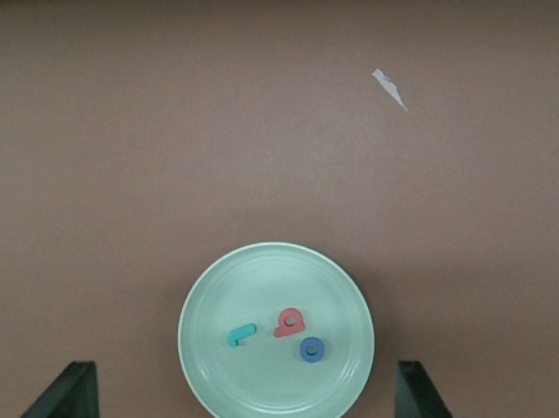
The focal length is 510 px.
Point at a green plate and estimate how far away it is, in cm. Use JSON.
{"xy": [259, 387], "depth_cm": 52.1}
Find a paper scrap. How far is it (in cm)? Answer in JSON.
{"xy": [381, 78], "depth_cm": 52.7}
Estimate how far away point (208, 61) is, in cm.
54.4
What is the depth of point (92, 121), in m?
0.554
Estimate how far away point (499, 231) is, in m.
0.511
